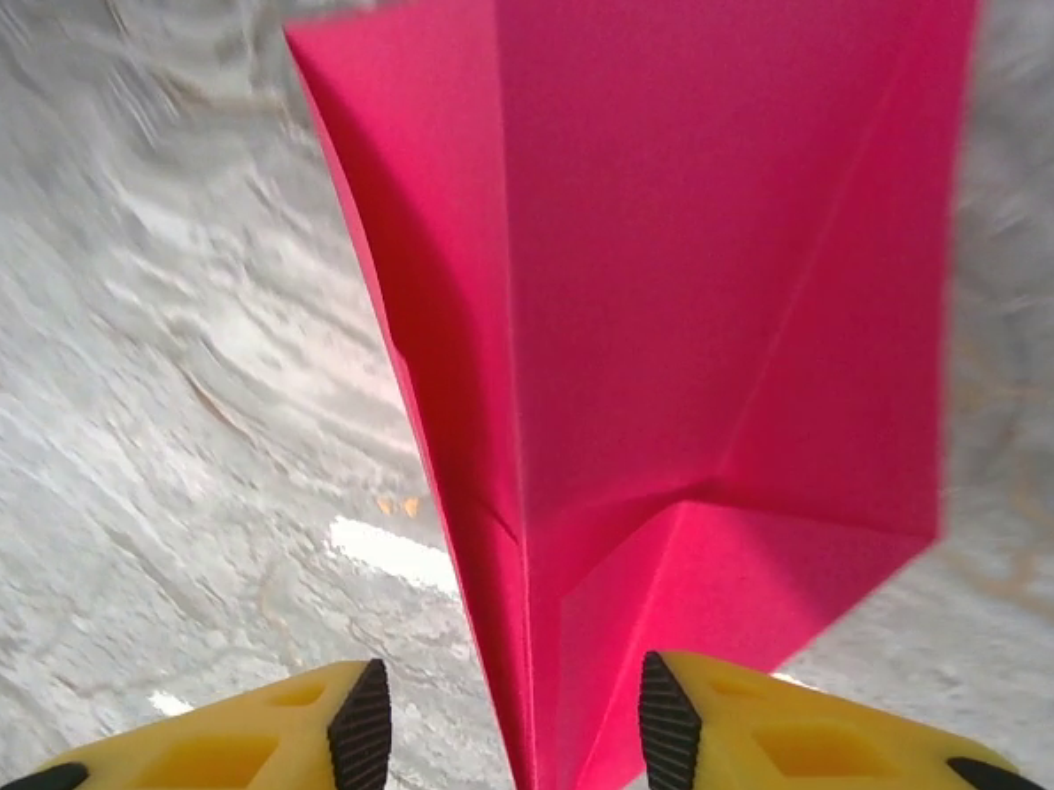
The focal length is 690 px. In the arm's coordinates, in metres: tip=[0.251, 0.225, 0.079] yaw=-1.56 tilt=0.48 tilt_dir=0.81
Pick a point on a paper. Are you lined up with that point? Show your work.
Paper: pixel (649, 225)
Where the gripper would land: (610, 559)
Offset right in the picture ≈ 0.009 m
Offset up in the picture ≈ 0.069 m
Picture right, in the arm's axes = (cos(yaw), sin(yaw)) = (cos(-1.56), sin(-1.56)) = (0.011, -1.000)
Picture up, in the arm's axes = (-sin(yaw), cos(yaw)) = (1.000, 0.011)
Move = offset right × picture right + offset up × picture up = 0.009 × (0.011, -1.000) + 0.069 × (1.000, 0.011) = (0.069, -0.008) m
Target = tip + move = (0.251, 0.225) + (0.069, -0.008) = (0.320, 0.217) m
Distance to move = √(0.069² + (-0.008)²) = 0.069 m
Lined up (within 0.02 m)? 0.069 ≥ 0.02, so no
